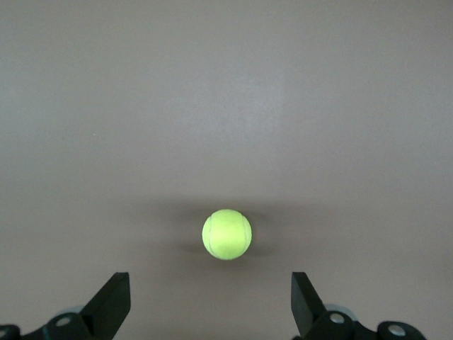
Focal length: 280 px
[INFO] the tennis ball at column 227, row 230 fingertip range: 18 cm
